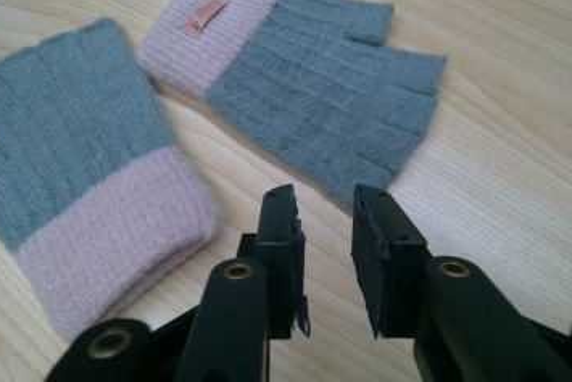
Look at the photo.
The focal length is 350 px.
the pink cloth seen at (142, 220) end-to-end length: 9 centimeters
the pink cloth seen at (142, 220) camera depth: 17 centimeters
